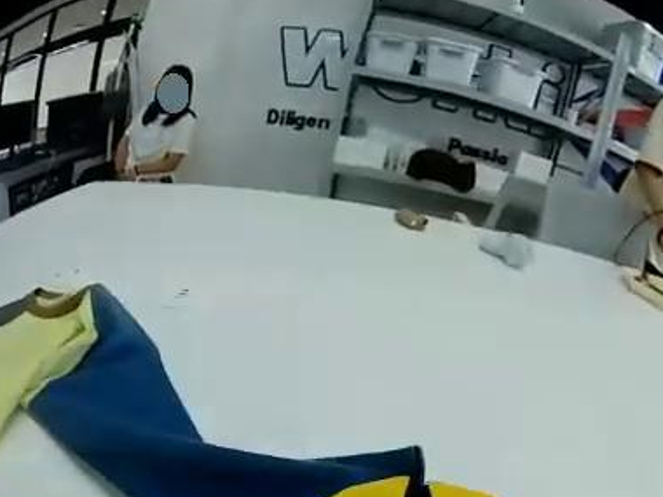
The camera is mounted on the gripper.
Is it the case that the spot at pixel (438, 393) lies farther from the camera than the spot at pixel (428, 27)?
no
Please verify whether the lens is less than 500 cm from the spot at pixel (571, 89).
yes
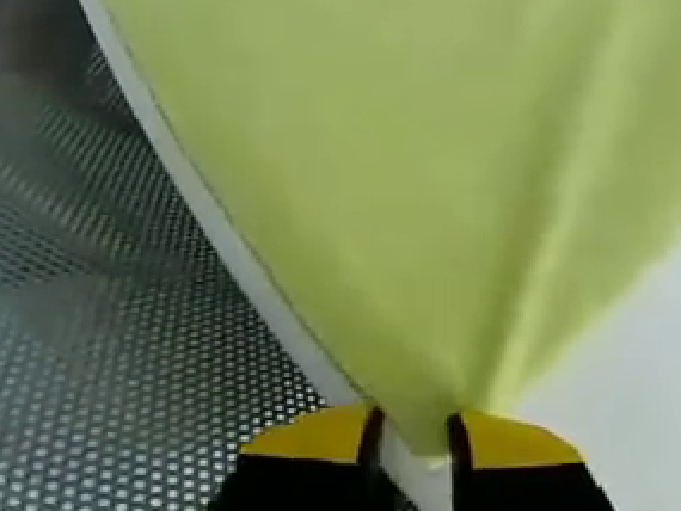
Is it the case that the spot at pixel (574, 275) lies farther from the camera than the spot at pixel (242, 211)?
no
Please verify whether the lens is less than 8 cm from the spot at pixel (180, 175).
no
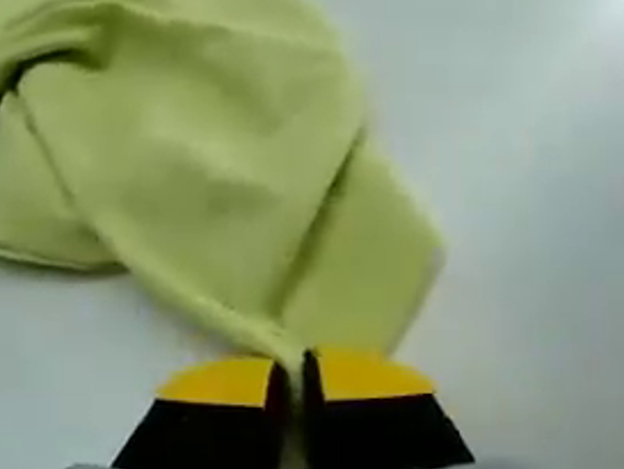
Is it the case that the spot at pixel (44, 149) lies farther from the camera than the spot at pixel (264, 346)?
yes
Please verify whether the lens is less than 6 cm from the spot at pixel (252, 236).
no
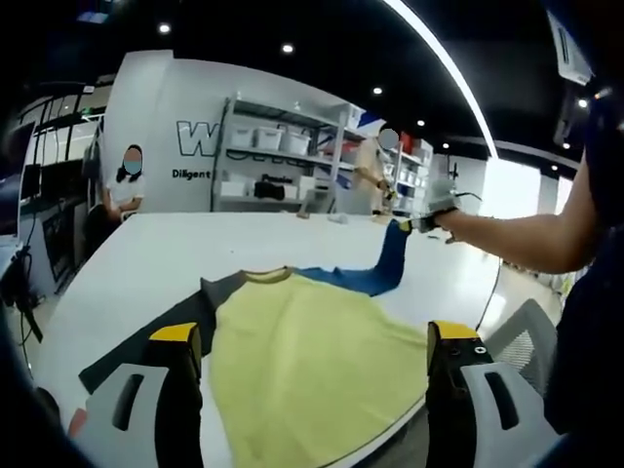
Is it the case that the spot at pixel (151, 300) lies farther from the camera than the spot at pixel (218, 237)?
no
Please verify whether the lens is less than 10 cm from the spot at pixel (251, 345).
no
